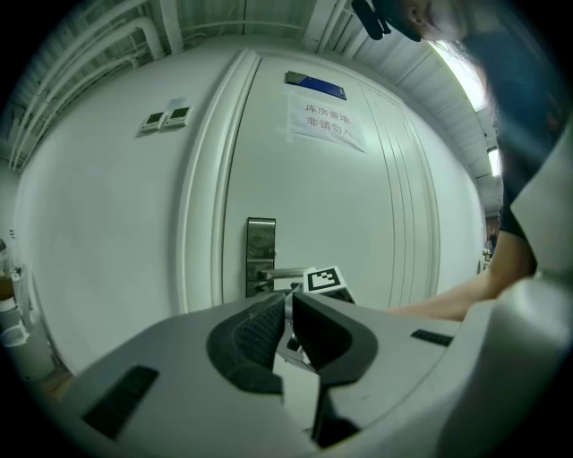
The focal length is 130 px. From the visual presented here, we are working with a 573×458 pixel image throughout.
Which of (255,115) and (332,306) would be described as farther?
(255,115)

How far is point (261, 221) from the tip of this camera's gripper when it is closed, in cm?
24.8

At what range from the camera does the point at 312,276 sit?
230 mm

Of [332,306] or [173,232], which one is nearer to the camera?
[332,306]

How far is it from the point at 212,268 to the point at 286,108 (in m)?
0.567

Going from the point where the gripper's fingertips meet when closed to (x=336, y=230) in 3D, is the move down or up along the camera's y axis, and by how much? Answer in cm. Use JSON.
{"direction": "up", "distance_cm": 4.7}

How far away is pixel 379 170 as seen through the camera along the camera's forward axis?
450 millimetres

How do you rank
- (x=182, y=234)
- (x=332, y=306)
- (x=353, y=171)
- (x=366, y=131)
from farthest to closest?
1. (x=366, y=131)
2. (x=353, y=171)
3. (x=182, y=234)
4. (x=332, y=306)

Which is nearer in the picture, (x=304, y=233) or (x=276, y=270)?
(x=276, y=270)

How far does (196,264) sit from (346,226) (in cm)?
42.3

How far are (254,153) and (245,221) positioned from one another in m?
0.199

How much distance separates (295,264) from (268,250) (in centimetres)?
8.2

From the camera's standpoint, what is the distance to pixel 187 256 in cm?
27.9

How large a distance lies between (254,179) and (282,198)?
0.299 feet

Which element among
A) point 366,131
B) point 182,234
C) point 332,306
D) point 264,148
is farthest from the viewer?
point 366,131

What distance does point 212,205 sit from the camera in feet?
1.032

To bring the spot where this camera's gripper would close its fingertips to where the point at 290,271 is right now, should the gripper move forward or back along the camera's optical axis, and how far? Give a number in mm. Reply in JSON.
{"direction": "forward", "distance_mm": 176}

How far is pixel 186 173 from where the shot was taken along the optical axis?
0.287m

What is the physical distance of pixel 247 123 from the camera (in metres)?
0.356

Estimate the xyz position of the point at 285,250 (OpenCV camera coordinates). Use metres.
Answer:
(-0.006, 0.057, 0.348)

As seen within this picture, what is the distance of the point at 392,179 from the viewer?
46.5 centimetres

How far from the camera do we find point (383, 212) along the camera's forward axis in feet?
1.424

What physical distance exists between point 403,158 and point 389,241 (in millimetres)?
456

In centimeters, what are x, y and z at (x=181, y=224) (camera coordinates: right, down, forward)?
(-25.6, -0.8, 27.6)

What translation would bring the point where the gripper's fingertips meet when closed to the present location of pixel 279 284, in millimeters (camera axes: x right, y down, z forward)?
(-28, 94, 228)

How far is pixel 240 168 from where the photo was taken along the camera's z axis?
341mm

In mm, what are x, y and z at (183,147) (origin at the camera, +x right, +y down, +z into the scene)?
(-314, -245, 310)
